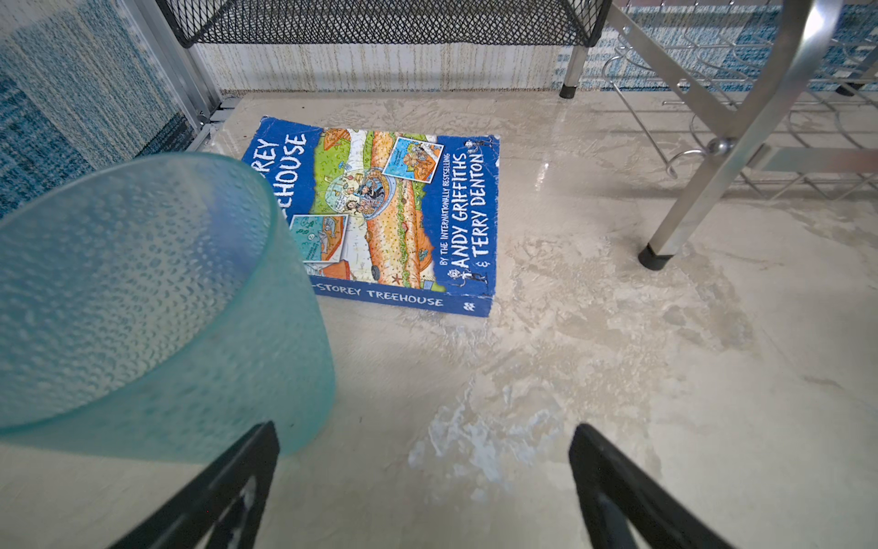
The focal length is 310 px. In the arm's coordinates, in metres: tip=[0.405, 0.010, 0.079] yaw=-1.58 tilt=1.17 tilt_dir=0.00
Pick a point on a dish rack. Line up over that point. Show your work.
Dish rack: pixel (784, 111)
Where the gripper would land: (421, 477)
Error right in the image ≈ 0.167 m
Error up in the image ≈ 0.116 m
Image right, in the arm's axes = (cos(yaw), sin(yaw)) = (cos(-1.58), sin(-1.58)) = (-0.009, -1.000)
Image up, in the arm's axes = (-sin(yaw), cos(yaw)) = (1.000, -0.009)
Move = error right × image right + error up × image up = 0.167 × (-0.009, -1.000) + 0.116 × (1.000, -0.009) = (0.114, -0.168) m
Target = tip + move = (0.405, 0.010) + (0.114, -0.168) = (0.519, -0.158) m
Distance to move = √(0.114² + (-0.168)²) = 0.203 m
Already lined up (within 0.02 m)? 0.203 ≥ 0.02, so no
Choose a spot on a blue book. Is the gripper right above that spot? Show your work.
Blue book: pixel (388, 199)
Where the gripper would land: (421, 477)
Error right in the image ≈ -0.021 m
Error up in the image ≈ 0.150 m
Image right, in the arm's axes = (cos(yaw), sin(yaw)) = (cos(-1.58), sin(-1.58)) = (-0.009, -1.000)
Image up, in the arm's axes = (-sin(yaw), cos(yaw)) = (1.000, -0.009)
Move = error right × image right + error up × image up = -0.021 × (-0.009, -1.000) + 0.150 × (1.000, -0.009) = (0.150, 0.020) m
Target = tip + move = (0.405, 0.010) + (0.150, 0.020) = (0.555, 0.030) m
Distance to move = √(0.150² + 0.020²) = 0.151 m
Lined up (within 0.02 m)? 0.151 ≥ 0.02, so no
